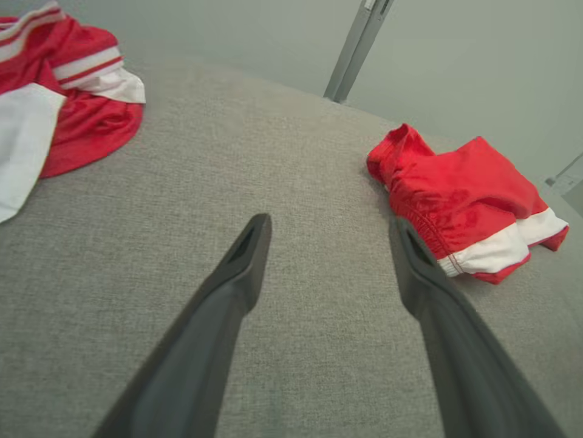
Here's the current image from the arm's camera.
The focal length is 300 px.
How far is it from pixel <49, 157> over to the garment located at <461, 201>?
29.9 cm

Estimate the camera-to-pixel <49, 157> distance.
19.5 cm

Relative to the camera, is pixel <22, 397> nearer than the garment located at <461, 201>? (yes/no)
yes

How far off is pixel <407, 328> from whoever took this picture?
20.9 cm

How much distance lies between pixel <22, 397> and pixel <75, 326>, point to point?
3.4 cm

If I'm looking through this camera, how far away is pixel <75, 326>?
15.5 cm

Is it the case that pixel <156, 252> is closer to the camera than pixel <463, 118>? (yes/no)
yes

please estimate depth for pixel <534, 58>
70.0 cm

